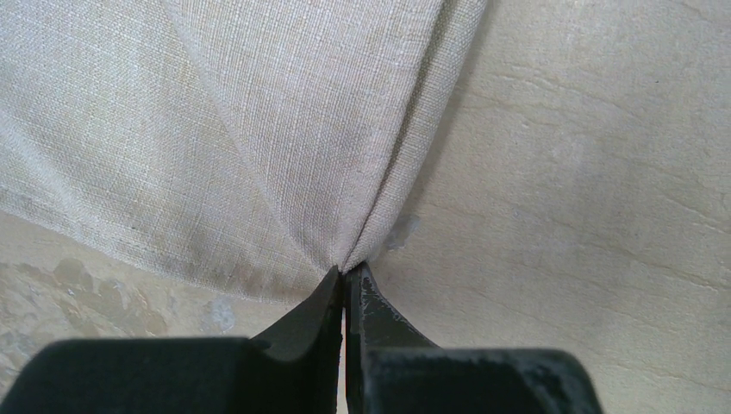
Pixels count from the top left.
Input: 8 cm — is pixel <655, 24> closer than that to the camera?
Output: No
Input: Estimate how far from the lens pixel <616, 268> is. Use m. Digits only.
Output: 0.142
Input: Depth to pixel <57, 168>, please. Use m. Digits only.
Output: 0.151
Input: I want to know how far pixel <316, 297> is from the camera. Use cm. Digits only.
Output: 11.0
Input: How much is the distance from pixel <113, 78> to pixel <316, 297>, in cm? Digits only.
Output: 11.4
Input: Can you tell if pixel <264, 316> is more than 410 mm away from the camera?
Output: No
